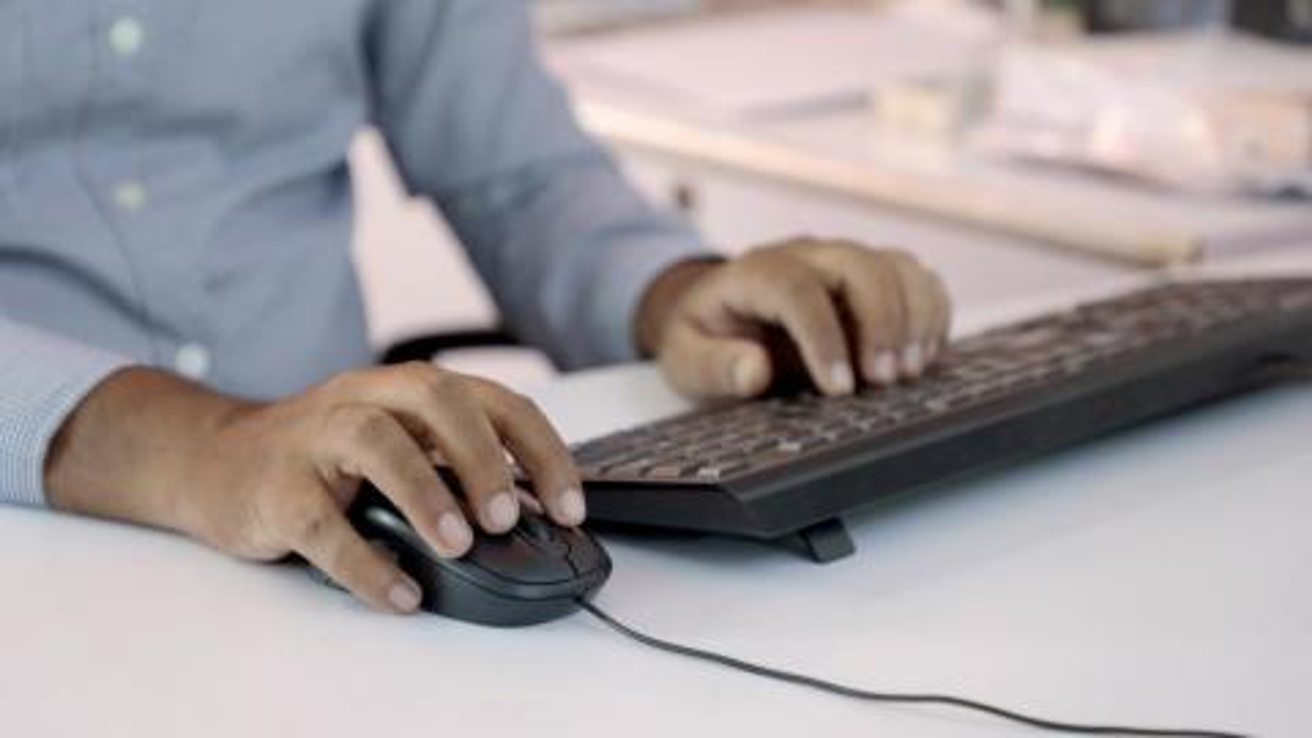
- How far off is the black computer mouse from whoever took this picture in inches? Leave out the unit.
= 42.0
